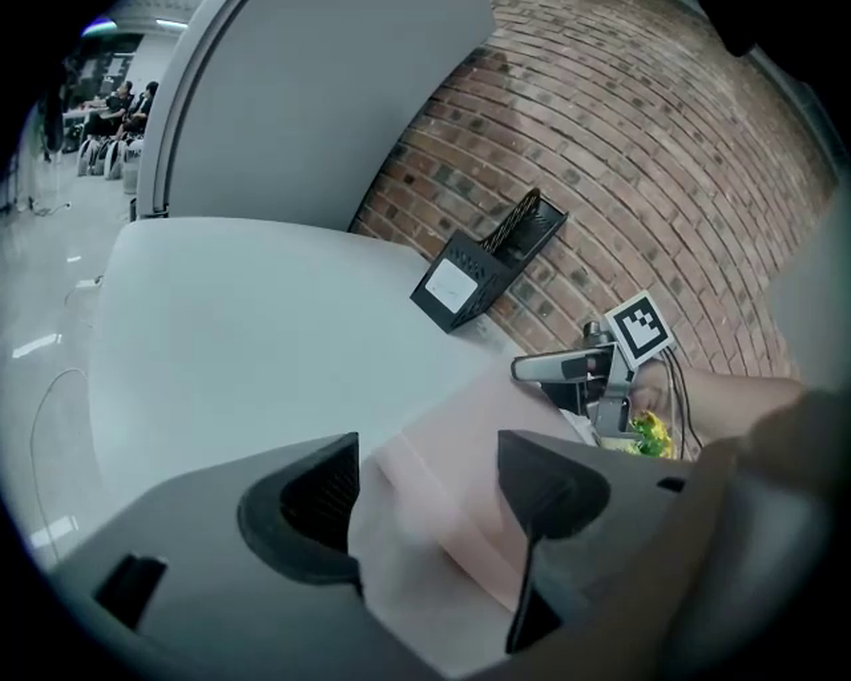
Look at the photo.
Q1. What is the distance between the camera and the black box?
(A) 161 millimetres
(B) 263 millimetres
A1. B

